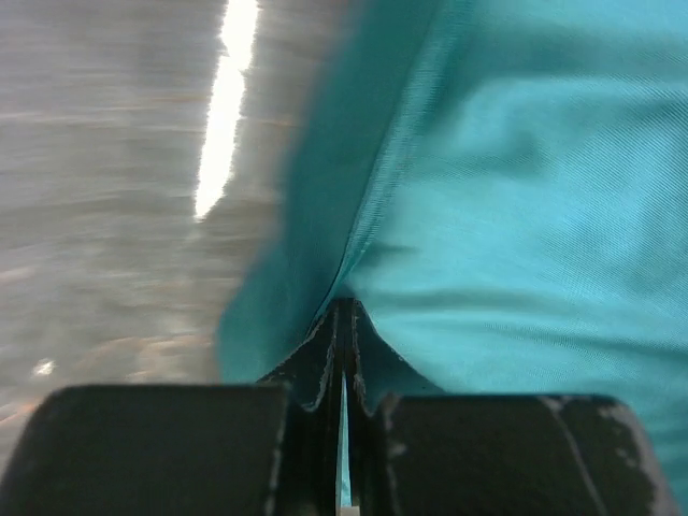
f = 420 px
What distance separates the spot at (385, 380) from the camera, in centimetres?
8.3
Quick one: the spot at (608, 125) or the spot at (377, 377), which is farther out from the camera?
spot at (608, 125)
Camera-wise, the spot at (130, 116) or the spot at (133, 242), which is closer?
spot at (130, 116)
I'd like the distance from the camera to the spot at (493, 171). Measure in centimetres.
13.3
